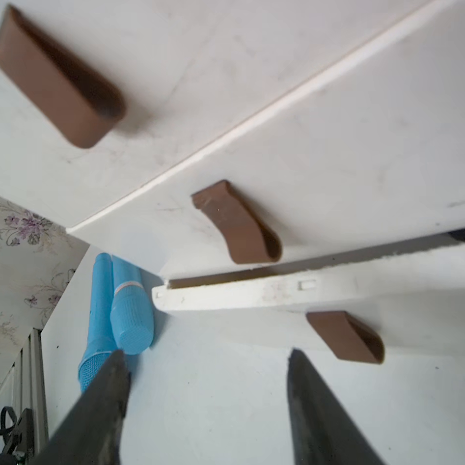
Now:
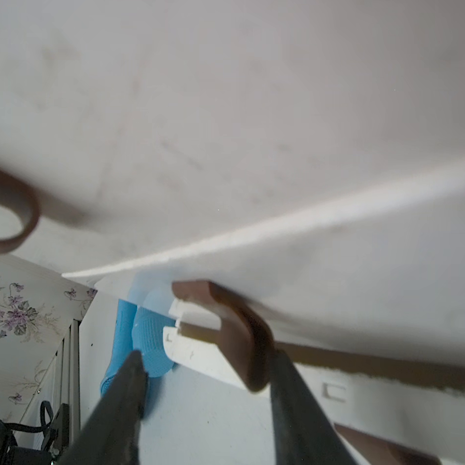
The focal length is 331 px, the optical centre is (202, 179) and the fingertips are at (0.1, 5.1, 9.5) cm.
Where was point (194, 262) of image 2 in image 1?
[223, 154]
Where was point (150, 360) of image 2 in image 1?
[129, 338]
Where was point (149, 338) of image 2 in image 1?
[129, 315]
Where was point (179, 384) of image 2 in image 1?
[158, 358]
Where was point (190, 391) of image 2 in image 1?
[169, 361]
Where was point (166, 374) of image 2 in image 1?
[144, 352]
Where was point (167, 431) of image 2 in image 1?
[148, 401]
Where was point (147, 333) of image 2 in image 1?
[127, 311]
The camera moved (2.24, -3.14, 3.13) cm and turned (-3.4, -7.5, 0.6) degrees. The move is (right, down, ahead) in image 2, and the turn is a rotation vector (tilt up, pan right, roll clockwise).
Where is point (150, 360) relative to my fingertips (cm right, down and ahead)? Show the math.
In image 1: (129, 338)
Lens distortion: small
With the camera's turn undone = (129, 338) rotated by (3.4, 7.5, -0.6) degrees = (176, 312)
Parallax in y = 312 - 360 = -48 px
Pixels from centre = 312 - 179 = 133 px
Depth = (focal length × move down - pixels from centre × move ahead) / parallax = (331 × (-3.14) - 133 × 3.13) / (-48) = (-1039.34 - 416.29) / (-48) = -1455.63 / (-48) = 30.3 cm
Right of the camera ≈ -4.8 cm
Down from the camera ≈ 15.4 cm
From the fingertips = (right, down, depth) - fingertips = (-4.8, 15.4, 30.3) - (0.1, 5.1, 9.5) = (-4.9, 10.3, 20.8) cm
Between the fingers? no
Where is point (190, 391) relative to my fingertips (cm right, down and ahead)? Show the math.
In image 1: (169, 361)
Lens distortion: small
With the camera's turn undone = (169, 361) rotated by (3.4, 7.5, -0.6) degrees = (215, 336)
Parallax in y = 336 - 391 = -55 px
Pixels from centre = 336 - 179 = 157 px
Depth = (focal length × move down - pixels from centre × move ahead) / parallax = (331 × (-3.14) - 157 × 3.13) / (-55) = (-1039.34 - 491.41) / (-55) = -1530.75 / (-55) = 27.8 cm
Right of the camera ≈ -1.0 cm
Down from the camera ≈ 16.6 cm
From the fingertips = (right, down, depth) - fingertips = (-1.0, 16.6, 27.8) - (0.1, 5.1, 9.5) = (-1.1, 11.5, 18.3) cm
Between the fingers? no
